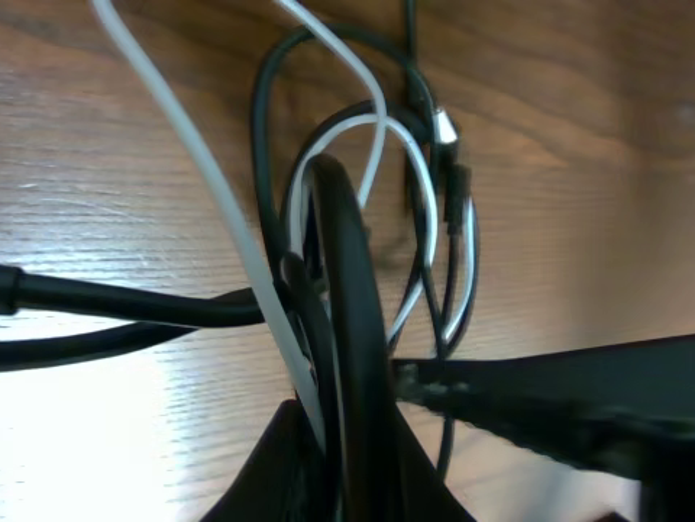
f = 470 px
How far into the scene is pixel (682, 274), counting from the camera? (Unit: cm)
41.7 cm.
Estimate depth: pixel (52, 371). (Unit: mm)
172 mm.
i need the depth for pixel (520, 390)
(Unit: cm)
9.5 cm.
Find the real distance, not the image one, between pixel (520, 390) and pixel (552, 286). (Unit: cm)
24.8 cm.
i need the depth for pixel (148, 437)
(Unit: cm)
20.3 cm.
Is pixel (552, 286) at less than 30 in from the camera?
Yes.
